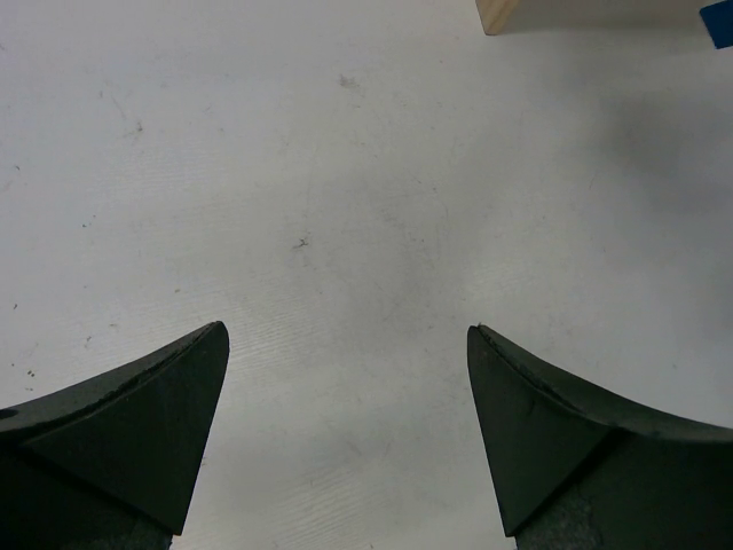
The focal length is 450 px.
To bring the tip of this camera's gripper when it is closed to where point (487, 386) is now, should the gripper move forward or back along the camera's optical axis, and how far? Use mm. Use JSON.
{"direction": "back", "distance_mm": 23}

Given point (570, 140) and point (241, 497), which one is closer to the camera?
point (241, 497)

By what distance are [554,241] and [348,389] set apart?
9.82 inches

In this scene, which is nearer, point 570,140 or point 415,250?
point 415,250

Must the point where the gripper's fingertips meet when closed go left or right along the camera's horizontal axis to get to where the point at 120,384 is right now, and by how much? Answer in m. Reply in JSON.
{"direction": "left", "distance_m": 0.045}

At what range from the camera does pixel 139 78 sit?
38.8 centimetres

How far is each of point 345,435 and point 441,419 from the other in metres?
0.082

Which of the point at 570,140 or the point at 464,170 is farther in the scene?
the point at 570,140

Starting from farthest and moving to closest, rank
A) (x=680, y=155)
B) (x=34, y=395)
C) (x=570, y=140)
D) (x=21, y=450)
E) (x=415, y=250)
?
(x=680, y=155)
(x=570, y=140)
(x=415, y=250)
(x=34, y=395)
(x=21, y=450)

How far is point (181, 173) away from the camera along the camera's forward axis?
0.376 metres

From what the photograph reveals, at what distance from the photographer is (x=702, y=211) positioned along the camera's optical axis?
496mm

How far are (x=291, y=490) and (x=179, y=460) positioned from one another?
0.834 feet

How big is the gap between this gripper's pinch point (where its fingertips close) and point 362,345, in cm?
22.9

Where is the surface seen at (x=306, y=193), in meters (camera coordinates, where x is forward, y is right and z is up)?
(0.397, -0.051, 0.077)

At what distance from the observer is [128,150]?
0.371 m

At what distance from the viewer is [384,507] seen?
13.77 inches

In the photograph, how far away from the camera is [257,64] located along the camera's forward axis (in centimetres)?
41.6

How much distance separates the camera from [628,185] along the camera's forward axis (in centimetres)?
48.1

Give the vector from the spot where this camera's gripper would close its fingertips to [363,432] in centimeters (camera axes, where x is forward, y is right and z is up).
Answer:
(21.0, 0.5, -10.5)

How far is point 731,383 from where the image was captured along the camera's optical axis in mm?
450

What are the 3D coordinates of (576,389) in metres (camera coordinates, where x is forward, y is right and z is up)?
(0.090, 0.043, -0.022)

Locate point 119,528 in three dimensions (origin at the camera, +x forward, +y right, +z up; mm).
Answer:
(85, -47, -47)

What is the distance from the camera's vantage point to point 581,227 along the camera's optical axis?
45.3cm

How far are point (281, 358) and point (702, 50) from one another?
2.078 ft

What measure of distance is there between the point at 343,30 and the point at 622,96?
0.326 m

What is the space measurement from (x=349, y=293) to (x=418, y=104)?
206mm

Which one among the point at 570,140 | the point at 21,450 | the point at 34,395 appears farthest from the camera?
the point at 570,140
